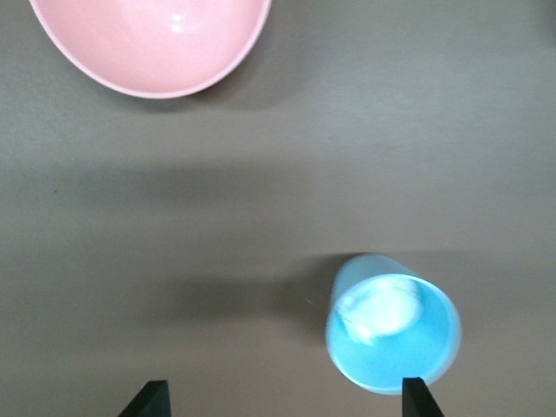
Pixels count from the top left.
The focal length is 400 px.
1. Is it false that the blue cup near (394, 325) sits left of the photo's centre?
a) no
b) yes
b)
2. To close the horizontal gap between the blue cup and the gripper by moving only the gripper, should it be shifted left or right?
a) right
b) left
a)
